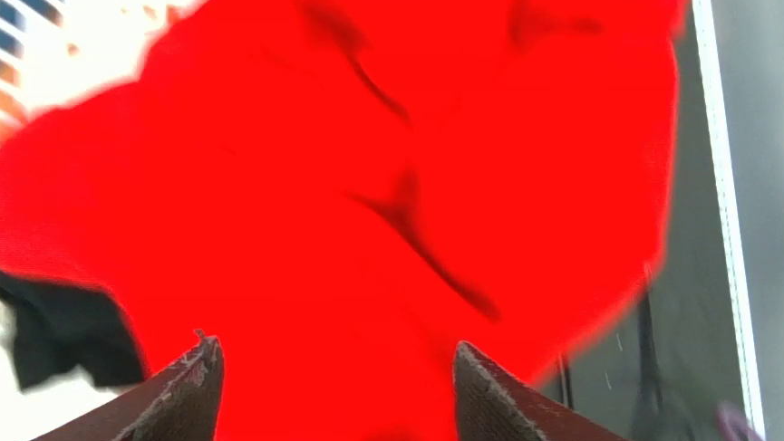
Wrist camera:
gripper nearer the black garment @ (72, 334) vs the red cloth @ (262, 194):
The red cloth
